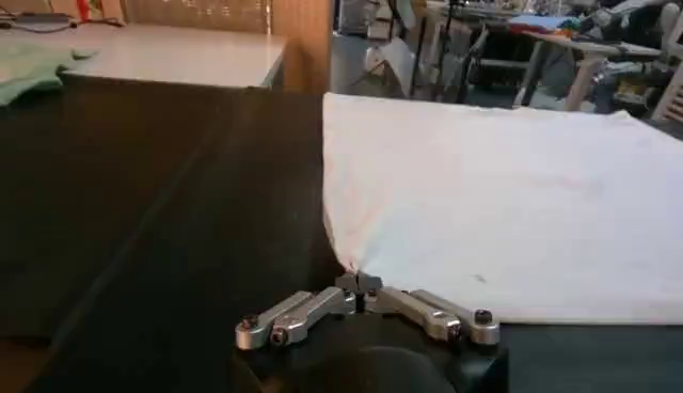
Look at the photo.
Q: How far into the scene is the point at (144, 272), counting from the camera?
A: about 27.3 cm
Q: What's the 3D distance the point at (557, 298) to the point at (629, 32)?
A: about 306.8 cm
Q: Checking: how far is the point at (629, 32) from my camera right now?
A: about 241.7 cm
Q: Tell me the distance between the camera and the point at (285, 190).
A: about 38.1 cm
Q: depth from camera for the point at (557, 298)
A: about 27.3 cm
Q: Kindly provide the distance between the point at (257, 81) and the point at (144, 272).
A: about 50.0 cm
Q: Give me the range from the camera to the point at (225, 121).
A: about 51.9 cm
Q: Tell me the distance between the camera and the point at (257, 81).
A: about 68.4 cm
